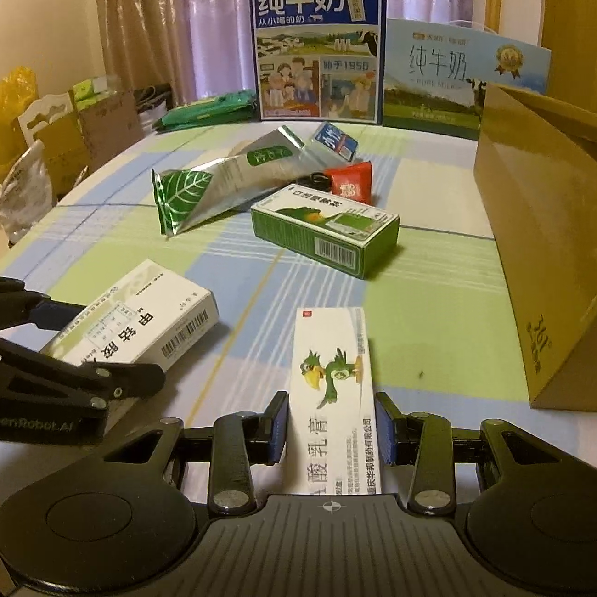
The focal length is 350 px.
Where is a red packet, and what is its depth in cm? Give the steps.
Position in the image: (351, 182)
Endpoints: (331, 183), (372, 183)
Size in pixels = 372 - 331 = 41 px
Actual size ≈ 3.9 cm
Distance = focal length · actual size / size in pixels = 350 · 3.9 / 41 = 33.3 cm
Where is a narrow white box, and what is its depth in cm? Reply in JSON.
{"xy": [332, 391], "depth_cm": 13.4}
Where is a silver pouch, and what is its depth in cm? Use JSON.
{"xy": [222, 184], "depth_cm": 31.2}
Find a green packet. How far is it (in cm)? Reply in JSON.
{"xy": [208, 110], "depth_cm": 53.3}
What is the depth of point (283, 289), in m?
0.248
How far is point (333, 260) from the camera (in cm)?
25.7
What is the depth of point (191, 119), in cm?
54.5
